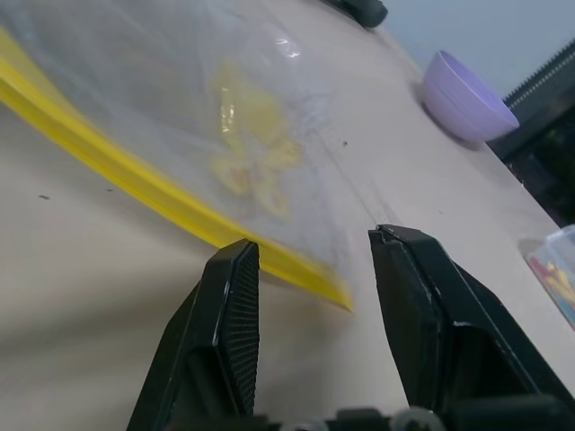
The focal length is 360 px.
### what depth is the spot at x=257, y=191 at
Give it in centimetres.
15.7 cm.

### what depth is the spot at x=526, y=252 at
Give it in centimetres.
33.9 cm.

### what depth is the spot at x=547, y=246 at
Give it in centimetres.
31.0 cm.

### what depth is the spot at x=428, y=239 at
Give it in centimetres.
7.7 cm.

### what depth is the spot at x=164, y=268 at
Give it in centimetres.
10.8 cm.

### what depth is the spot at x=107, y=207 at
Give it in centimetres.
10.8 cm.

